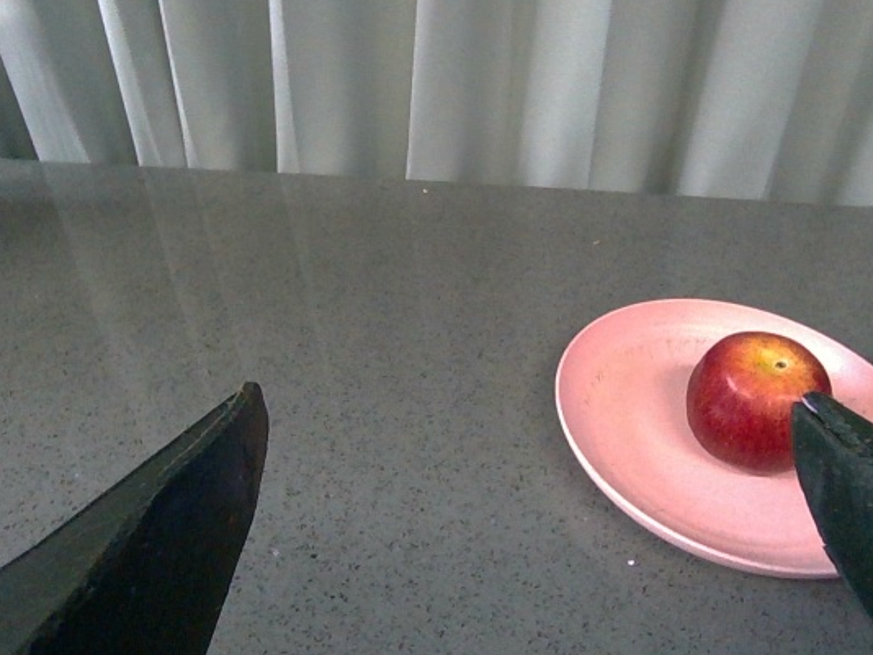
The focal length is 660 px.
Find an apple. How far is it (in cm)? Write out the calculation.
Position in the image: (746, 383)
Endpoints: (719, 459), (785, 339)
Apparent size = sqrt((785 - 719)^2 + (459 - 339)^2) = 137 px
True size: about 8.0 cm
Distance from the camera = focal length * true size / apparent size = 660 * 8.0 / 137 = 38.5 cm
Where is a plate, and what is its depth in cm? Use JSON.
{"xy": [622, 378], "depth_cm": 45.3}
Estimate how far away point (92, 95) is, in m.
0.746
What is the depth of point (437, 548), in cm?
34.5
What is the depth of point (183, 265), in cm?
59.4
